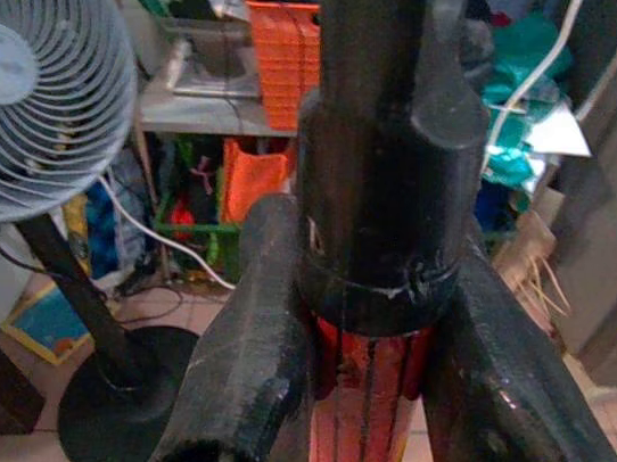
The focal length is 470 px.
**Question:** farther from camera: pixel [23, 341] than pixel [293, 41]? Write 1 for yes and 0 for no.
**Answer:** 1

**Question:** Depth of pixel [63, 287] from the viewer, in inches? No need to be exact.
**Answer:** It's roughly 25in from the lens.

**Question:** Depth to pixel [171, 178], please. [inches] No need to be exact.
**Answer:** About 38in.

